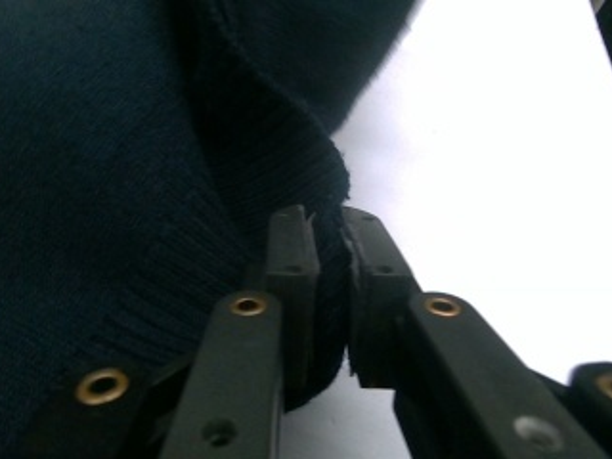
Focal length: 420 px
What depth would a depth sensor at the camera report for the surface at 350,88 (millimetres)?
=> 180
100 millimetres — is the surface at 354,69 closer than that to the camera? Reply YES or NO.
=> NO.
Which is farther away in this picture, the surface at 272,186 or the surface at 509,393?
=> surface at 272,186
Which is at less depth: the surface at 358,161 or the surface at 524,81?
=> surface at 358,161
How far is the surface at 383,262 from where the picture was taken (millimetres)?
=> 80
